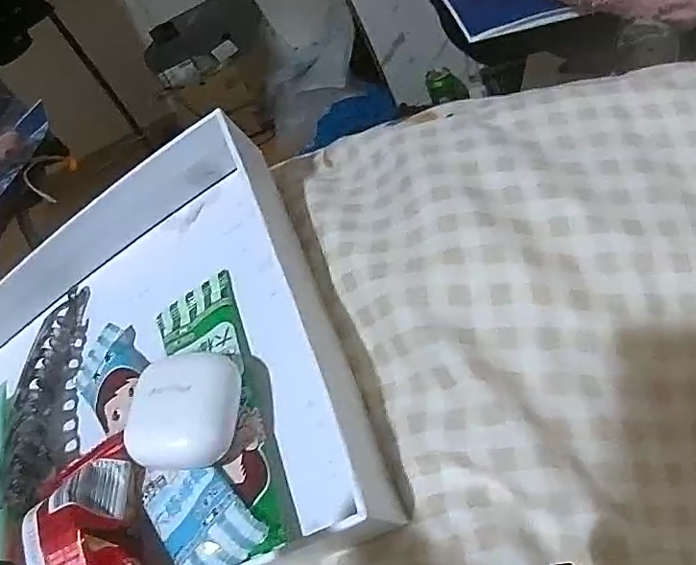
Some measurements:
What's the distance from my viewpoint to the white earbud case at (183, 411)? Answer: 20.3 centimetres
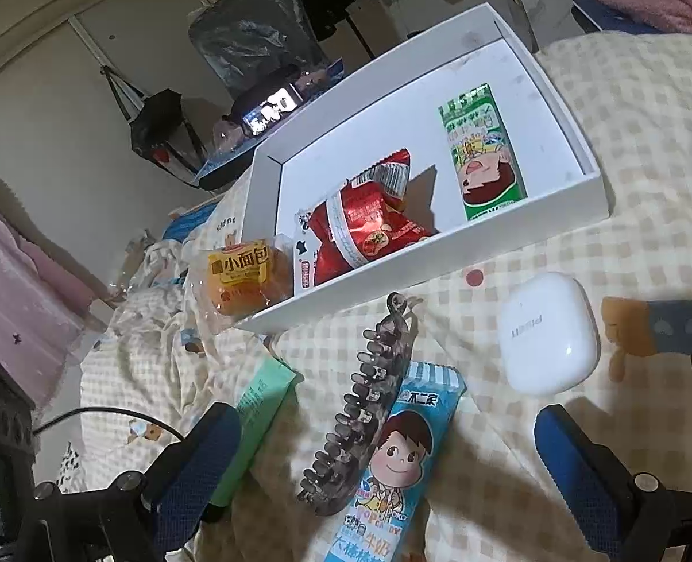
What's the distance from my viewpoint to the green carton at (483, 152)? Answer: 18.9 centimetres
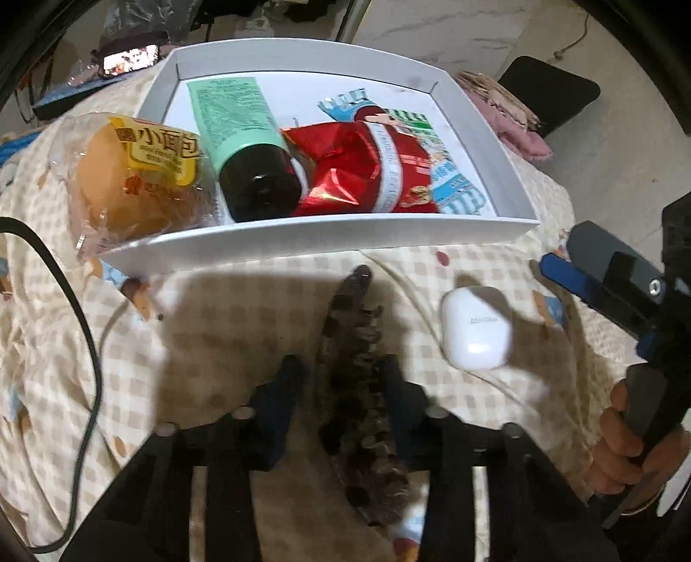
What's the distance from my viewpoint to the red snack bag at (359, 169)? Answer: 10.6 centimetres
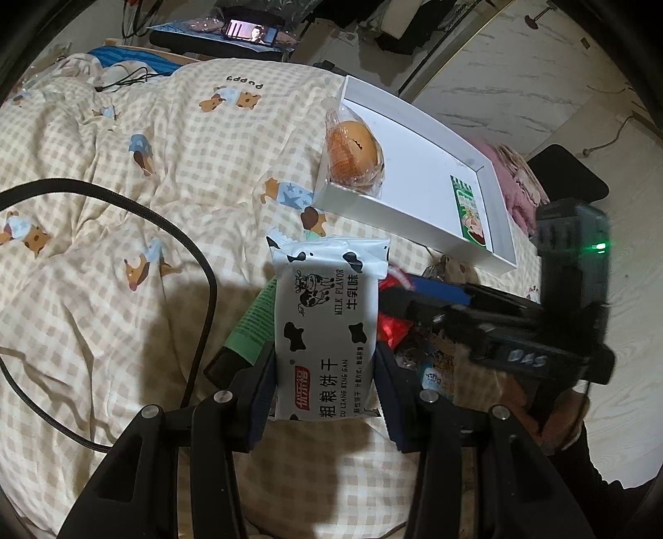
What's the distance from my viewpoint to the surface at (488, 266)? Answer: 26.7 centimetres
